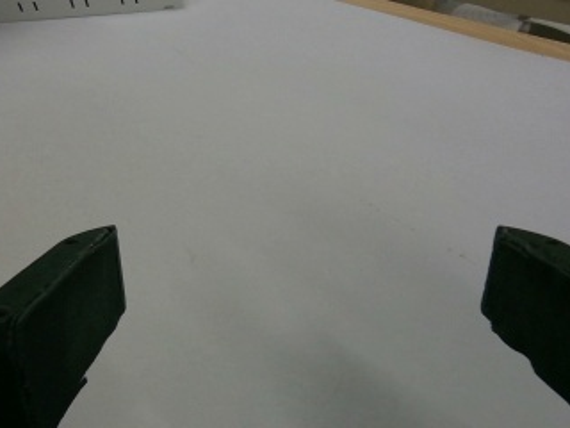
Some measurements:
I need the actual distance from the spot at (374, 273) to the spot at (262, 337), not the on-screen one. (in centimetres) Around 5.5 cm.
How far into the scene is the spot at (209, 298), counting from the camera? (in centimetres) I'd say 15.3 cm.
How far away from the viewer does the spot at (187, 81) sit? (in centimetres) Looks like 26.8 cm.
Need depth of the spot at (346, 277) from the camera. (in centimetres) I'd say 16.3 cm.
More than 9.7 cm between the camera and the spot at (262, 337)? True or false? True
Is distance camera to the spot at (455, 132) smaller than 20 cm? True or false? False
